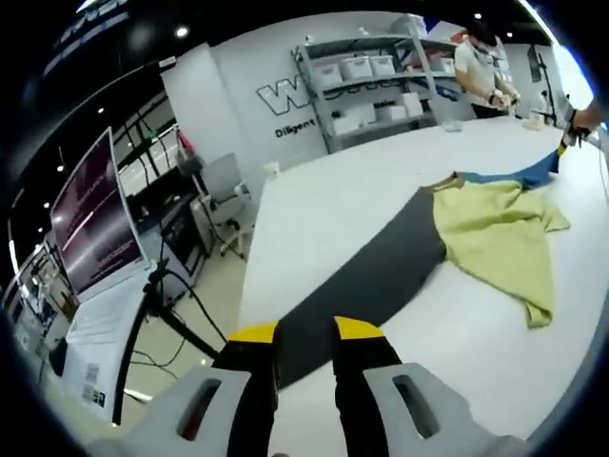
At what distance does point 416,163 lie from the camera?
0.561 m

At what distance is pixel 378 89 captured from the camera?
224.3 centimetres

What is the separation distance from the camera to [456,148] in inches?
22.68

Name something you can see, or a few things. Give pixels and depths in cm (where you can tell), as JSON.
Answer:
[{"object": "blue sleeve", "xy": [534, 170]}, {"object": "dark grey sleeve", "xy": [380, 276], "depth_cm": 26.5}, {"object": "chair", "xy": [225, 191], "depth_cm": 209.1}, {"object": "large monitor", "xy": [91, 228]}]

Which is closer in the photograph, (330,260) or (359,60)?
(330,260)

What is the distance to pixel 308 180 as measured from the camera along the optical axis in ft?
2.448

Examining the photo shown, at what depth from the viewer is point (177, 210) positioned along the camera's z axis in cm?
175.3

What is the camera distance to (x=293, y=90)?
7.078 ft

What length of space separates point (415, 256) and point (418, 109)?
8.404ft

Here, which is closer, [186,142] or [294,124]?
[186,142]

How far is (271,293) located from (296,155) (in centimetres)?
247.5

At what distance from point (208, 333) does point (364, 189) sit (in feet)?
4.754

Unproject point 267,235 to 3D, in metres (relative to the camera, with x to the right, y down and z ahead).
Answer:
(-0.099, 0.018, 0.485)

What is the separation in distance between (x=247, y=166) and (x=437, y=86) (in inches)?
129.47

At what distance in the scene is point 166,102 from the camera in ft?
7.171

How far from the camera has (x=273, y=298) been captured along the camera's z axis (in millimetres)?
302

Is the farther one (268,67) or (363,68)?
(268,67)

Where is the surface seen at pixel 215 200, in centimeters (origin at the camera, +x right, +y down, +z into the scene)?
(-106.1, -31.6, 212.5)
